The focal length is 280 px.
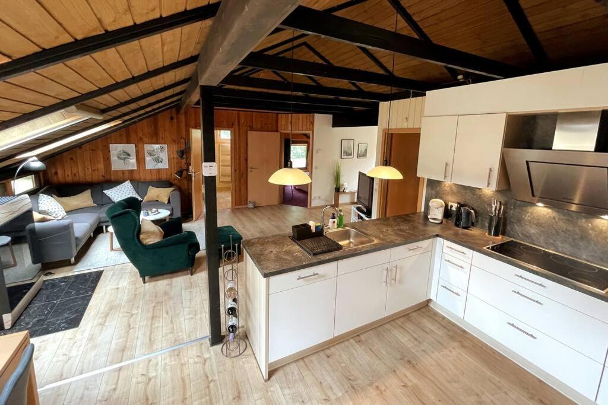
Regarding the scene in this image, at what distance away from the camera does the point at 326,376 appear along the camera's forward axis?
7.41 ft

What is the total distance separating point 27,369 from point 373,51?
4076 millimetres

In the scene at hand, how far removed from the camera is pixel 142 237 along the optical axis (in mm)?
3475

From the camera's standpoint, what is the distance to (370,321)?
2.72 meters

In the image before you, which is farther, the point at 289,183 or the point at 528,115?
the point at 528,115

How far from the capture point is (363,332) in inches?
108

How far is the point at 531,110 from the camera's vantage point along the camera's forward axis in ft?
7.47

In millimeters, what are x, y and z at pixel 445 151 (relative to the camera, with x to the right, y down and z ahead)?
(1485, -536, 2977)

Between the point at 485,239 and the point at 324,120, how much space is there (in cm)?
517

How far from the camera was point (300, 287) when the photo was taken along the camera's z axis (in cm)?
220

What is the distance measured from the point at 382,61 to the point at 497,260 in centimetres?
276

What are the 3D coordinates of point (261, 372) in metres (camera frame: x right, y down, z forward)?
(-0.34, 1.36, 2.27)

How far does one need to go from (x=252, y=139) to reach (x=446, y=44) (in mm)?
5006

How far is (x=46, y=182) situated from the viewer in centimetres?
546

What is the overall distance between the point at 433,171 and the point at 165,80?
114 inches

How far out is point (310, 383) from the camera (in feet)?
7.20

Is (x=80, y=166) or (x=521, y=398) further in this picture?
(x=80, y=166)

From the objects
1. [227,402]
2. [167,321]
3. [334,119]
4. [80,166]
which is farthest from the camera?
[334,119]

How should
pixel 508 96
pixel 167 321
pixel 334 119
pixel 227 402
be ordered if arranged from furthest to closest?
pixel 334 119 > pixel 167 321 > pixel 508 96 > pixel 227 402

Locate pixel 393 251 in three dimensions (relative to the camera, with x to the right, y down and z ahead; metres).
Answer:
(0.84, 0.46, 2.66)

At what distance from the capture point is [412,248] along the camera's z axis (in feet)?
9.18

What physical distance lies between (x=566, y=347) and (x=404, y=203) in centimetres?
262

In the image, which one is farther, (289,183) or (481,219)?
(481,219)
